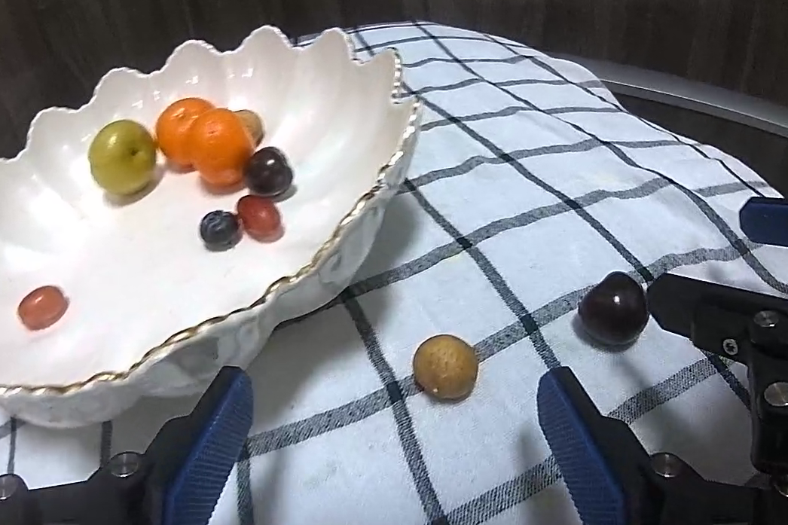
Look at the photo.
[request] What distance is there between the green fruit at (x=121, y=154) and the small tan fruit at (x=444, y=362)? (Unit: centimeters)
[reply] 22.5
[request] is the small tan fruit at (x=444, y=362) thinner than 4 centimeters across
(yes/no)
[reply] Yes
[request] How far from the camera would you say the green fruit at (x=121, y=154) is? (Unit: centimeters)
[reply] 24.3
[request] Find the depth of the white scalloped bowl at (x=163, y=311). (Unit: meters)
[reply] 0.195
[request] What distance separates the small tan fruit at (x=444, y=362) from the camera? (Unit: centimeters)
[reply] 15.1
